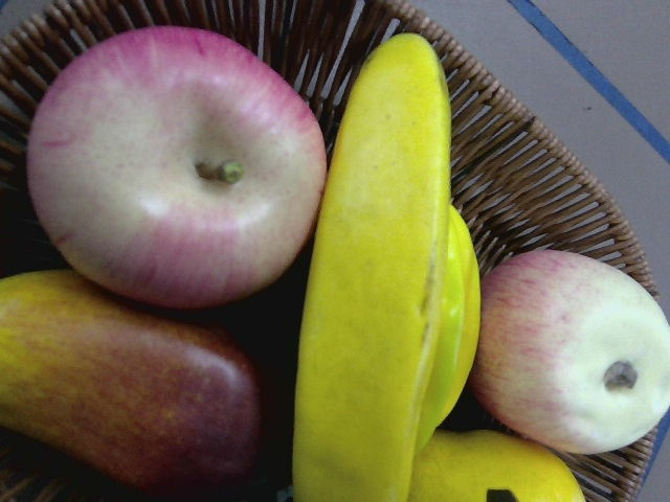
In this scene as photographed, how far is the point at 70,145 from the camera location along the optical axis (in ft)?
0.38

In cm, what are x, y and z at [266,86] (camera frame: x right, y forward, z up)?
(-1.9, 13.3, 4.5)

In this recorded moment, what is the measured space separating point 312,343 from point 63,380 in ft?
0.21

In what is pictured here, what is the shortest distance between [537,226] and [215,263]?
0.537ft

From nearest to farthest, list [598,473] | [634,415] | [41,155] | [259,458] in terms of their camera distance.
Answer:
[41,155], [259,458], [634,415], [598,473]

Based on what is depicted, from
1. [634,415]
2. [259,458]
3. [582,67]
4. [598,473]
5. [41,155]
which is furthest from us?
[582,67]

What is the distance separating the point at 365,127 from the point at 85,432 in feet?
0.37

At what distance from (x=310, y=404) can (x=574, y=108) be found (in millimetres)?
226

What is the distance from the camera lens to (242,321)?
15.5cm

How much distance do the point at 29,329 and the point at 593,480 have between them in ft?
0.83

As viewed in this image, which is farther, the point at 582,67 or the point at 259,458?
the point at 582,67

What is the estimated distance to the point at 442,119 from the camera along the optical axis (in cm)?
13.9

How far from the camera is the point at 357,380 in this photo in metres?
0.12

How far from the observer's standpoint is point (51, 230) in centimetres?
12.3

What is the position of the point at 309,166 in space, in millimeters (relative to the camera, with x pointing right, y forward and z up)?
(-8, 137, 23)

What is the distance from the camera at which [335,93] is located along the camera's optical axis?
0.20m

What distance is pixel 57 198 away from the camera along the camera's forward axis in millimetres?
118

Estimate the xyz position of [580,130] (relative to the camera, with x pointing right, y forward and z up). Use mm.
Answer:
(133, 264, 65)

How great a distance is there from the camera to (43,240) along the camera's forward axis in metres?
0.17

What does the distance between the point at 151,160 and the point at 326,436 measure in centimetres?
8.1

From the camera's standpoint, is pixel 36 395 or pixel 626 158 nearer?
pixel 36 395

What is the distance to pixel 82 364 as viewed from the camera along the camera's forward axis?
0.12 meters

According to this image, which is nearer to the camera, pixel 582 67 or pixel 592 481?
pixel 592 481
